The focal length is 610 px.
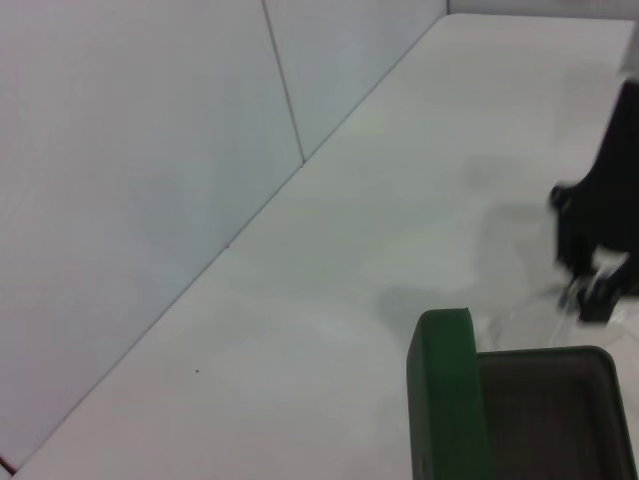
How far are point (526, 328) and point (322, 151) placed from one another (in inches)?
11.98

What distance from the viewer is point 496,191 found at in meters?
0.556

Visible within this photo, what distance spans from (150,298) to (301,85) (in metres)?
0.256

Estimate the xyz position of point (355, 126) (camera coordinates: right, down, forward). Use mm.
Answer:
(48, -131, 683)

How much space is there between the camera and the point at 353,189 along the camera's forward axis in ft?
1.963

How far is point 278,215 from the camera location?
1.934ft

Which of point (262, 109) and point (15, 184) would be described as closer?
point (15, 184)

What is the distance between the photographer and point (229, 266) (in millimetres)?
549

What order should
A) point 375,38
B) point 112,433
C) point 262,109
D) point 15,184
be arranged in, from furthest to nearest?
point 375,38 > point 262,109 > point 112,433 > point 15,184

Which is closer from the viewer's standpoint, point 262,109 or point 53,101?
point 53,101

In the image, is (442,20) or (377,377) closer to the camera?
(377,377)

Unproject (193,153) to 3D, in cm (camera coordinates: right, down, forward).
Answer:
(-9.7, -7.3, 49.4)

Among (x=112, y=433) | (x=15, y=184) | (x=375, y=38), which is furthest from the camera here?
(x=375, y=38)

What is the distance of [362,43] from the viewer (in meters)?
0.684

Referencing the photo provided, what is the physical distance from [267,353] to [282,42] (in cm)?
28.2

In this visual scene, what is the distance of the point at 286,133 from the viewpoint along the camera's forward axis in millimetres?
599

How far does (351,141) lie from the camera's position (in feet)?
2.173

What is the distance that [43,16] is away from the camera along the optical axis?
35.6cm

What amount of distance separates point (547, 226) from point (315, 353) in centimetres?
22.4

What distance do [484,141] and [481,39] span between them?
22.9 cm

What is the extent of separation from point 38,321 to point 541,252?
37.8cm

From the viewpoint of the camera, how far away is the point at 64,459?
433 mm

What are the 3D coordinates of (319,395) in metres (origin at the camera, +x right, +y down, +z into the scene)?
(0.005, 0.108, 0.431)
